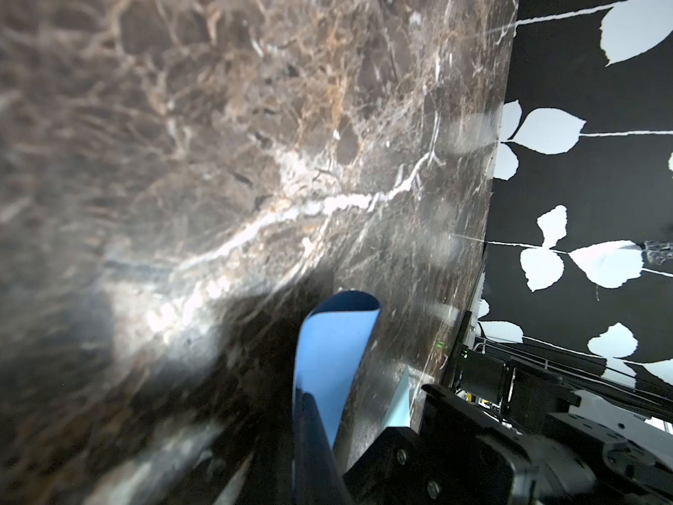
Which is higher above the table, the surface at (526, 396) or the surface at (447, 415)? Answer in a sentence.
It's the surface at (526, 396).

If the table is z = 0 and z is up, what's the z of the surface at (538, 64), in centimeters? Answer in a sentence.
Its height is 3.4 cm.

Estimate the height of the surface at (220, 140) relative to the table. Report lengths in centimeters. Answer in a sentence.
It's 0.0 cm up.

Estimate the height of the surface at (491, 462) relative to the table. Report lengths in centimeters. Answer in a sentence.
Its height is 6.2 cm.

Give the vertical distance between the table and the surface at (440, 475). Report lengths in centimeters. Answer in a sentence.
It's 4.4 cm up.

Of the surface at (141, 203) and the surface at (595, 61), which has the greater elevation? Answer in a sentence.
It's the surface at (595, 61).

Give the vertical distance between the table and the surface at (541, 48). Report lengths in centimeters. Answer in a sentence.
Its height is 3.4 cm.

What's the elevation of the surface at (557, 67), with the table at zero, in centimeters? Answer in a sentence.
Its height is 6.0 cm.

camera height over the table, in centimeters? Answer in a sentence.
It's 5.5 cm up.

